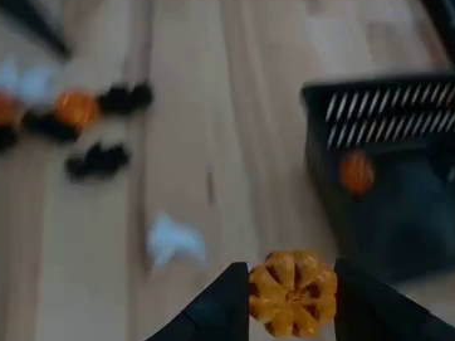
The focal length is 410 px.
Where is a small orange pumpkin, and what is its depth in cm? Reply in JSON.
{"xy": [293, 282], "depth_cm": 10.1}
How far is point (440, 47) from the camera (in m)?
0.328
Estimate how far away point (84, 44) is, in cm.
27.6
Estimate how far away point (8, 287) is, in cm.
19.7
